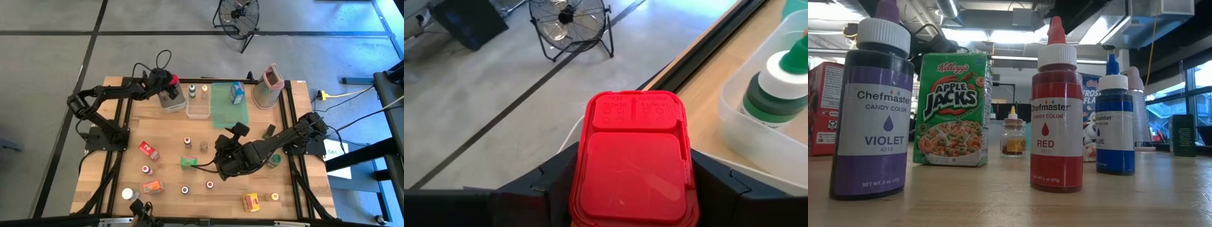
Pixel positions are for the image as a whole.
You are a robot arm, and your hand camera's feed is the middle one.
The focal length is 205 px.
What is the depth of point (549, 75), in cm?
161.5
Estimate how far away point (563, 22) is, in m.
1.39
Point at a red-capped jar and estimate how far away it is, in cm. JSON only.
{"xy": [633, 160], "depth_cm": 8.1}
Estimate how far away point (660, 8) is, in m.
1.73
